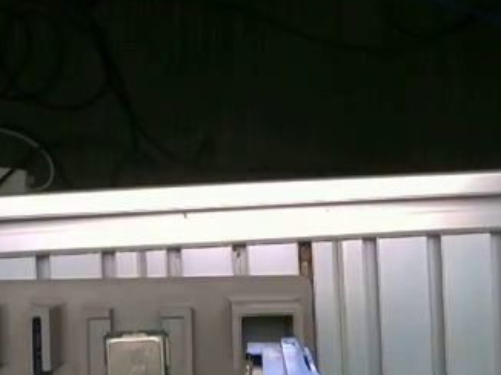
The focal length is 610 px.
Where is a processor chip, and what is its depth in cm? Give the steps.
Position in the image: (137, 358)
Opposite edges: (108, 364), (167, 362)
Size in pixels = √((167 - 108)² + (364 - 362)²) = 59 px
Real size ≈ 3.4 cm
Depth = focal length × real size / size in pixels = 610 × 3.4 / 59 = 35.2 cm
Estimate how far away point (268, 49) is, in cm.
121.3
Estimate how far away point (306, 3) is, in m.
1.214
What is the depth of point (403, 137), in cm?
122.8
